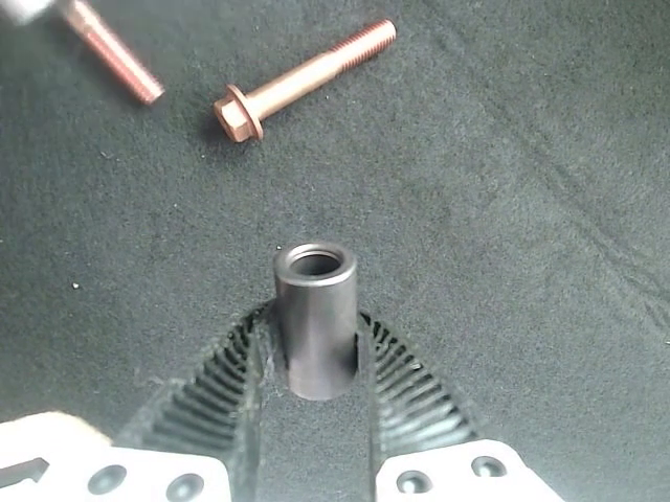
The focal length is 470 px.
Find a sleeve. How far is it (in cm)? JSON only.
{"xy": [316, 303], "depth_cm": 10.5}
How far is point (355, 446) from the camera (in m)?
0.21
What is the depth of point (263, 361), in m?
0.11
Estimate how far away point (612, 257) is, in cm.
23.6
